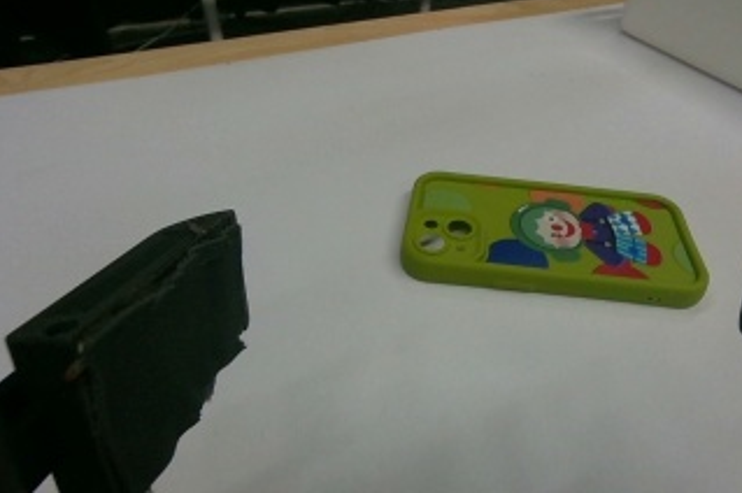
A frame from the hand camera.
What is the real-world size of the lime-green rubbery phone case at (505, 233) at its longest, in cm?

15.1 centimeters

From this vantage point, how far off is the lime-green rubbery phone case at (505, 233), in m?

0.258 meters

